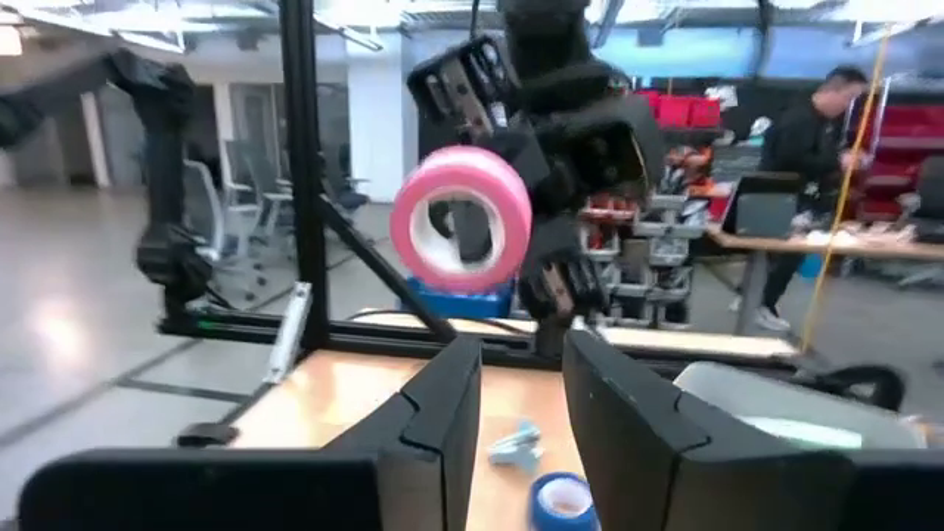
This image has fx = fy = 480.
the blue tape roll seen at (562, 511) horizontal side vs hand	Right
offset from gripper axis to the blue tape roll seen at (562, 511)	Right by 6.3 centimeters, then down by 27.2 centimeters
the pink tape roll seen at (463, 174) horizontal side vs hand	Left
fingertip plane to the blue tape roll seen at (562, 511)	20.5 centimeters
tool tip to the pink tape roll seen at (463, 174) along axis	10.1 centimeters
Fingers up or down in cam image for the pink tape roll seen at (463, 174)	Up
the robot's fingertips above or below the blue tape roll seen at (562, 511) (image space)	Above
